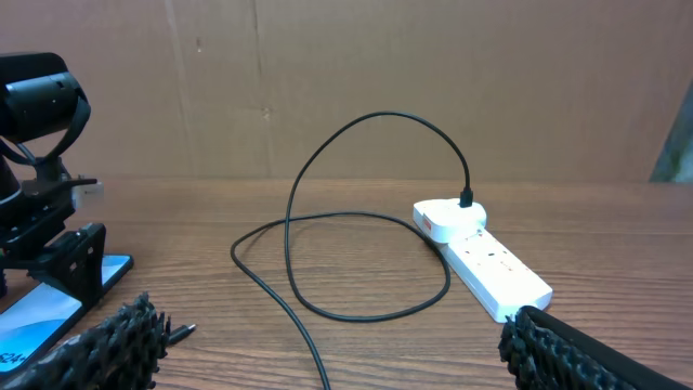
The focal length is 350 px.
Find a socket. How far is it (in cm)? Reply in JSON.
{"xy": [483, 260], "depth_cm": 36.6}
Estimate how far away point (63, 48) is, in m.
0.573
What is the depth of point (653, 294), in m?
0.352
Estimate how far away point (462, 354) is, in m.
0.294
